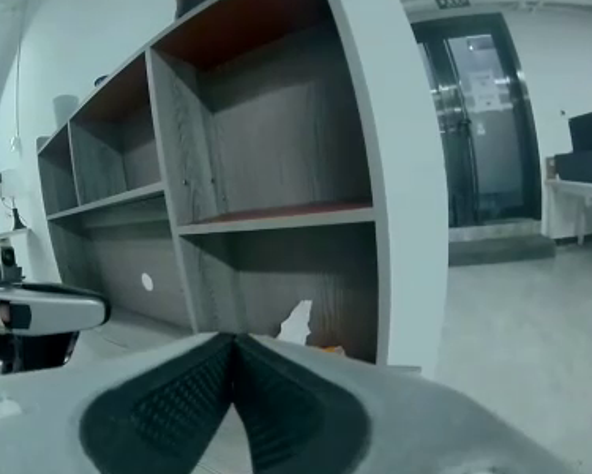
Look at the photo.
does the spot at pixel (240, 5) sit closer to the lens than the spot at pixel (266, 52) does
Return JSON.
=> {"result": true}
does the spot at pixel (300, 5) sit closer to the lens than the spot at pixel (166, 237) does
Return JSON.
=> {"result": true}
does the spot at pixel (329, 282) sit closer to the lens than the spot at pixel (428, 67) does
Return JSON.
=> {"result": true}
